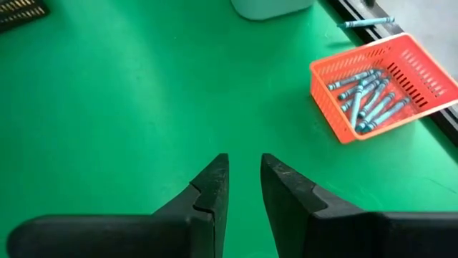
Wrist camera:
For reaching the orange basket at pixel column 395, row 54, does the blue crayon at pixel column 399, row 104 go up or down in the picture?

up

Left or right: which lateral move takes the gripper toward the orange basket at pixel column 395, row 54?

right

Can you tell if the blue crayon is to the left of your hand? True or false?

False.

